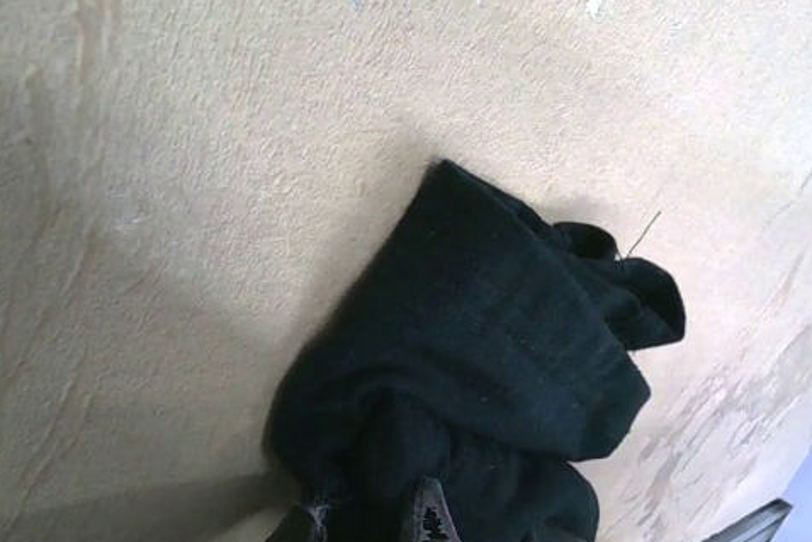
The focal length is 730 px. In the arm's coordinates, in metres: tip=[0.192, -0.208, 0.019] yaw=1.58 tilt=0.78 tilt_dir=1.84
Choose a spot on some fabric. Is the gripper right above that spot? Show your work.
Fabric: at (466, 384)
Where the gripper would land: (332, 453)
Offset right in the image ~ 0.025 m
Offset up in the image ~ 0.014 m
Image right, in the arm's axes = (cos(yaw), sin(yaw)) = (cos(1.58), sin(1.58)) = (-0.009, 1.000)
Image up, in the arm's axes = (-sin(yaw), cos(yaw)) = (-1.000, -0.009)
Move = offset right * image right + offset up * image up = 0.025 * (-0.009, 1.000) + 0.014 * (-1.000, -0.009) = (-0.014, 0.025) m
New position = tip + move = (0.192, -0.208) + (-0.014, 0.025) = (0.178, -0.183) m
Distance to move = sqrt((-0.014)**2 + 0.025**2) = 0.029 m
Lined up (within 0.02 m)? 0.029 >= 0.02, so no
